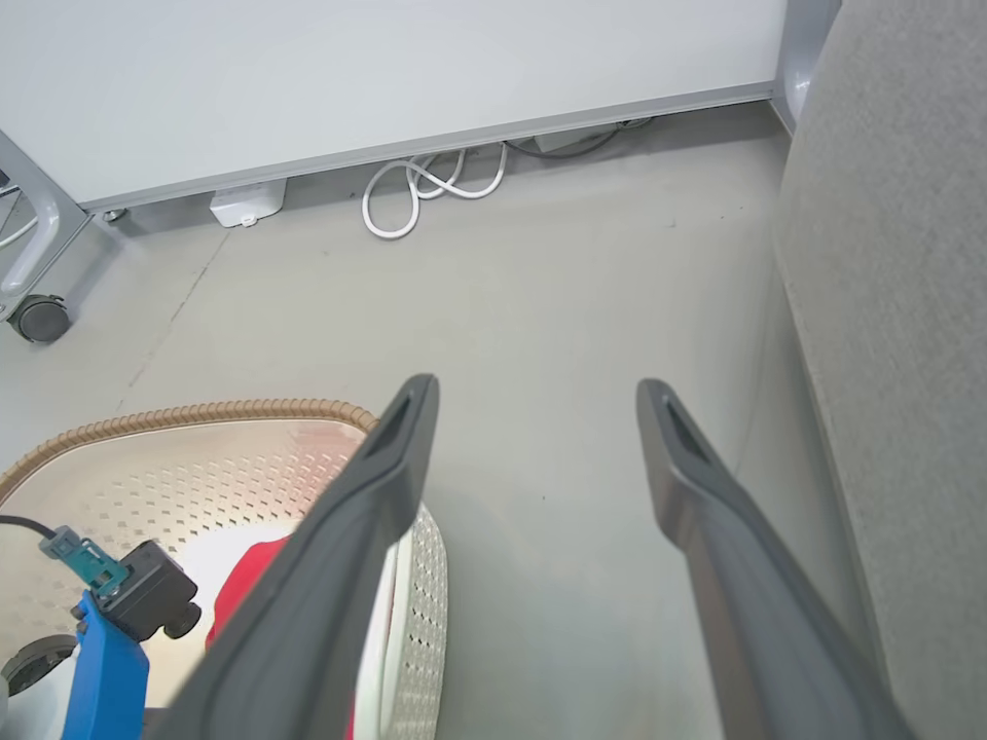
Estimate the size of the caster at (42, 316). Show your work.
True size ~ 6.5 cm
Edges: (23, 337), (60, 298)
Size in pixels = sqrt((60 - 23)**2 + (337 - 298)**2) = 54 px
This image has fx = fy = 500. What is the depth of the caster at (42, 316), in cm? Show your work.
Depth = focal length * true size / size in pixels = 500 * 6.5 / 54 = 60.2 cm
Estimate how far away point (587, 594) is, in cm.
35.9
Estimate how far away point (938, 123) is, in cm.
16.6
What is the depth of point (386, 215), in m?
0.66
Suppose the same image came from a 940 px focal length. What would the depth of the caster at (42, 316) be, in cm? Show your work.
Depth = focal length * true size / size in pixels = 940 * 6.5 / 54 = 113.1 cm
